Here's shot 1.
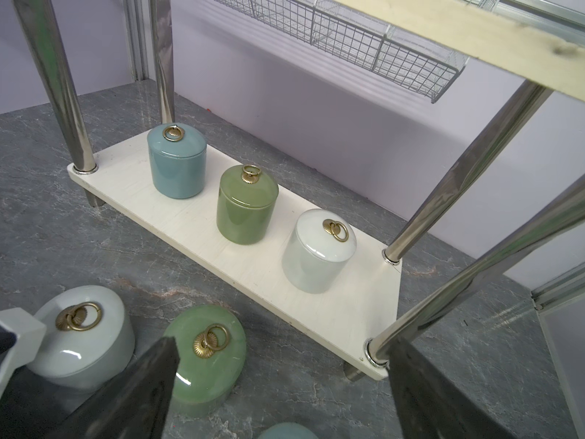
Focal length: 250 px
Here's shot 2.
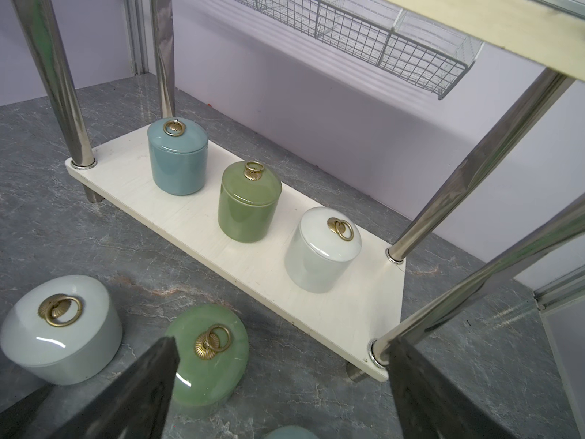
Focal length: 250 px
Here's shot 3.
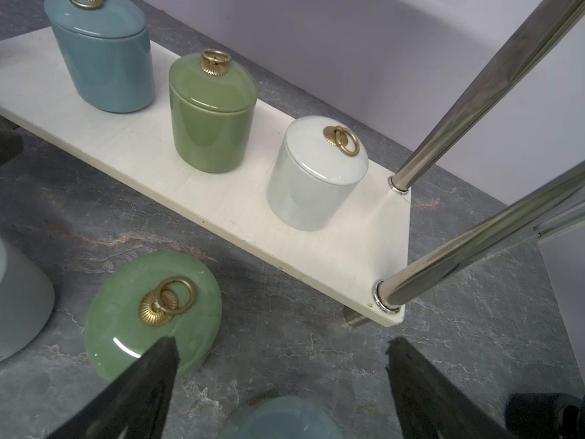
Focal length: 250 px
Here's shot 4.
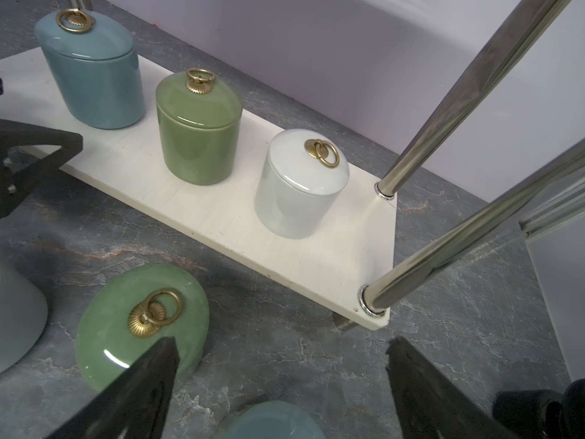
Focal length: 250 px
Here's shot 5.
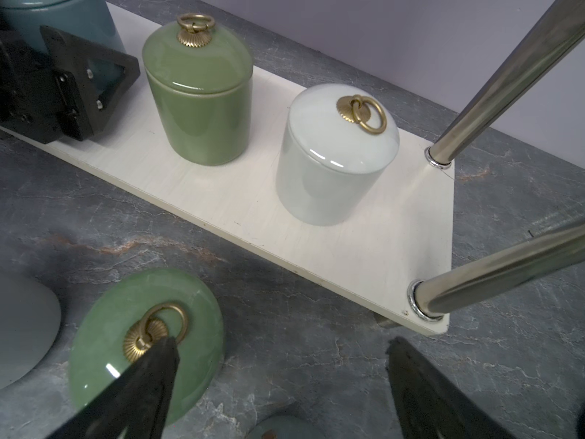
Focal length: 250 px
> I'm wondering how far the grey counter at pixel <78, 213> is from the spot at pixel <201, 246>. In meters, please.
0.130 metres
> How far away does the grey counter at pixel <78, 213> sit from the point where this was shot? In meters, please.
Around 0.239 metres.
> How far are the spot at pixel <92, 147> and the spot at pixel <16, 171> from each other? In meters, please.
0.128 metres or so.
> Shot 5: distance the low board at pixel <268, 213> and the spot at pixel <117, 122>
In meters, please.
Roughly 0.164 metres in a straight line.
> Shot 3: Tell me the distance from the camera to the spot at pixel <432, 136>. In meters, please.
Close to 0.288 metres.
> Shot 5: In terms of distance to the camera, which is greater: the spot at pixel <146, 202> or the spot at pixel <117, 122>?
The spot at pixel <146, 202> is the more distant one.
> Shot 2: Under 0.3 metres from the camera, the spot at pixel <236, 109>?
No
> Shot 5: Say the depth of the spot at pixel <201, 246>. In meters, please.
The depth is 0.251 metres.
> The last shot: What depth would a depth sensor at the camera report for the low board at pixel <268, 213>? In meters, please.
It's about 0.210 metres away.
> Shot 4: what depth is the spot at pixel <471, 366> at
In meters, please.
Roughly 0.326 metres.
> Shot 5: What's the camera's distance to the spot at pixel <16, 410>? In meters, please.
That's 0.172 metres.
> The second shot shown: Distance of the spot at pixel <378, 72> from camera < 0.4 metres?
No
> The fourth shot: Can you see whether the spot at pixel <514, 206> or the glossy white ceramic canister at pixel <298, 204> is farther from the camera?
The glossy white ceramic canister at pixel <298, 204> is the farther one.
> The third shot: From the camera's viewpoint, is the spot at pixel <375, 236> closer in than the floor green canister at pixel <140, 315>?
No
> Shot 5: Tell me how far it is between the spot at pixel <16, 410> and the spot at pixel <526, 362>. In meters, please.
Around 0.451 metres.
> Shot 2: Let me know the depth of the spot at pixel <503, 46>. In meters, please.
I'd estimate 0.107 metres.
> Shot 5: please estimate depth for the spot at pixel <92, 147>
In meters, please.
Roughly 0.203 metres from the viewpoint.
